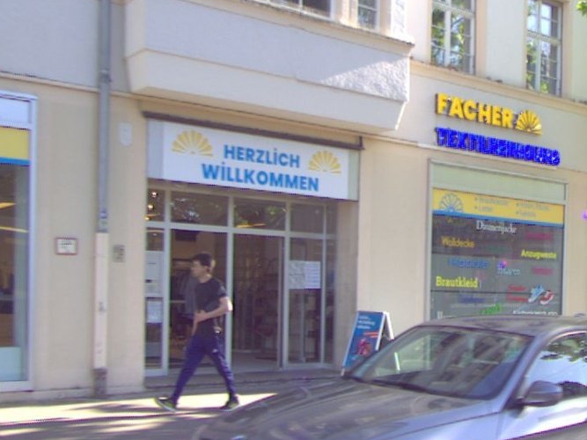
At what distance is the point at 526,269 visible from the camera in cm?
1562

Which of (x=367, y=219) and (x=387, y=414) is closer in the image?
(x=387, y=414)

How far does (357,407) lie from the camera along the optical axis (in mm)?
4937

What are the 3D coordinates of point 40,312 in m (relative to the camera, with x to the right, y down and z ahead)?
(-3.00, 1.09, 10.86)

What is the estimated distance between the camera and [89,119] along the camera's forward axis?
11348 mm

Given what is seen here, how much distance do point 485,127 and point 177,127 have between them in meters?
5.74

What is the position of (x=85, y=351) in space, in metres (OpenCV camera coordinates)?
(-2.54, 1.58, 11.14)

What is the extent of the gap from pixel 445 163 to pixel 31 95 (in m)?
6.61

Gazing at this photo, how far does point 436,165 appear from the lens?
14336 millimetres

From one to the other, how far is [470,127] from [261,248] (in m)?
5.37

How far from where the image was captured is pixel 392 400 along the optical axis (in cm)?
502

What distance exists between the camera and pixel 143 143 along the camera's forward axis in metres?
11.7

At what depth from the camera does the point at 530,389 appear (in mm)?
5042

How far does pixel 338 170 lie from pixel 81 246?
13.3ft

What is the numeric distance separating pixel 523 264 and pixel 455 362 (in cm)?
918

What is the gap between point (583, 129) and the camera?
651 inches

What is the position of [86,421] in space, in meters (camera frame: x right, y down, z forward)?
(-2.11, 2.01, 9.20)

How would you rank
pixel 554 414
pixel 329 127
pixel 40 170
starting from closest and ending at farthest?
pixel 554 414
pixel 40 170
pixel 329 127

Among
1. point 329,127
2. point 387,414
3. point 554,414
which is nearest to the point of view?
point 387,414

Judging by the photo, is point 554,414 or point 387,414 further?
point 554,414

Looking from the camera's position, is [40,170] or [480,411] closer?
[480,411]

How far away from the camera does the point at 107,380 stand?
11266mm

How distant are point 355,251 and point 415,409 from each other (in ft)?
29.3
